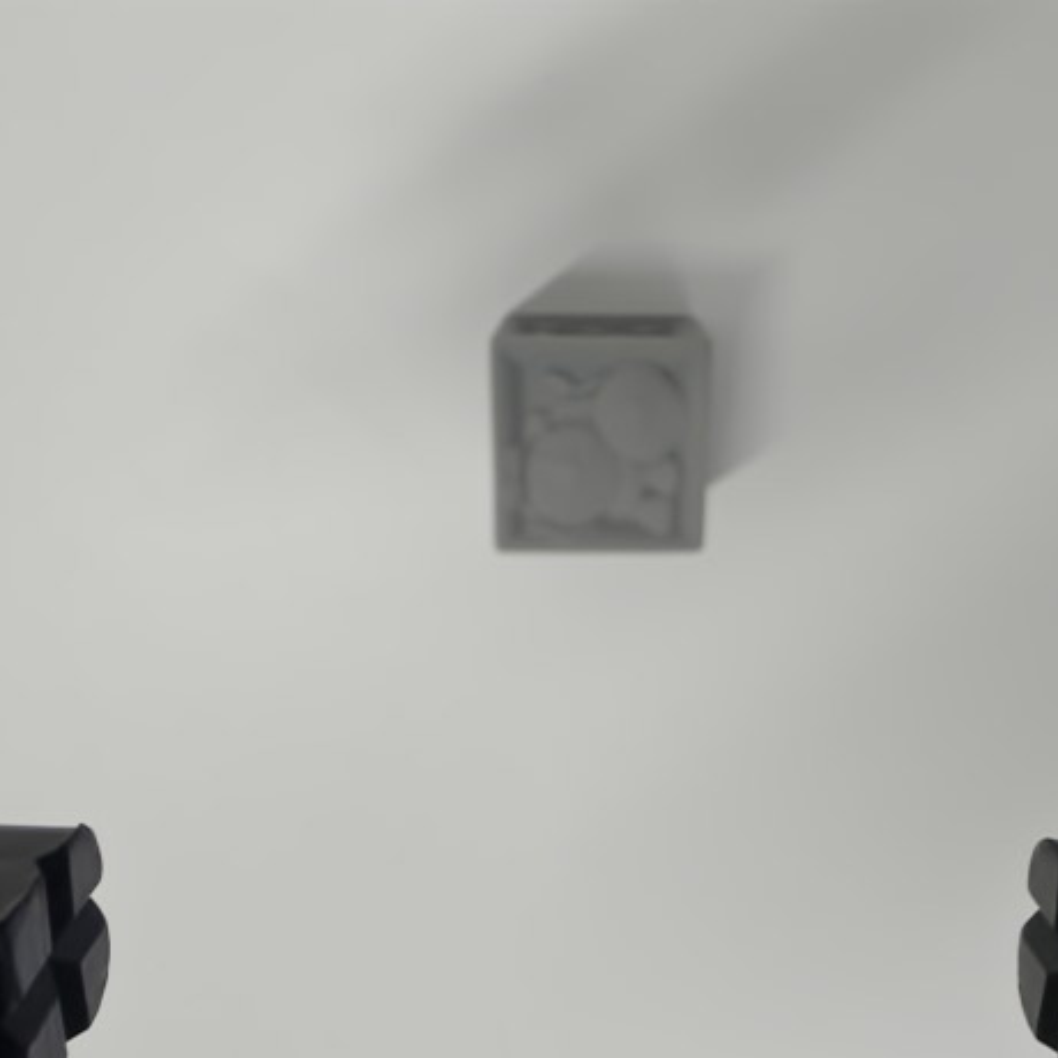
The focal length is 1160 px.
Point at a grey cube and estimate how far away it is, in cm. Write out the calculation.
Location: (599, 392)
Edge pixels: (495, 430), (707, 430)
Size in the image = 707 - 495 = 212 px
Real size ≈ 5.2 cm
Depth = focal length × real size / size in the image = 1160 × 5.2 / 212 = 28.5 cm
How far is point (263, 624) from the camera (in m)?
0.36
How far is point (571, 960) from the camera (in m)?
0.40
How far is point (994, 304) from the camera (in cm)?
32.8
